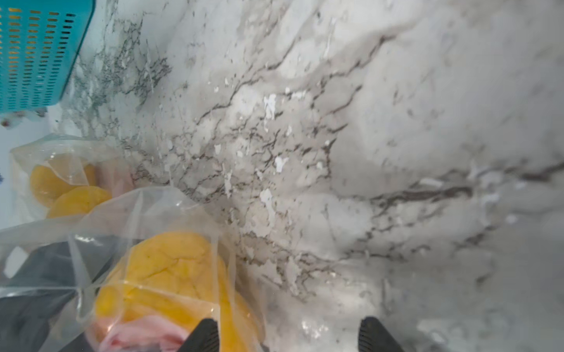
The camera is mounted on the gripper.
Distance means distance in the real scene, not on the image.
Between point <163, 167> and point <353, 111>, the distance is 0.164 meters.
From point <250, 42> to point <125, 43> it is 0.167 meters.
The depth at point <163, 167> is 0.208 meters.
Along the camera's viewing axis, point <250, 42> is 0.128 meters out.
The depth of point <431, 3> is 0.078 meters.
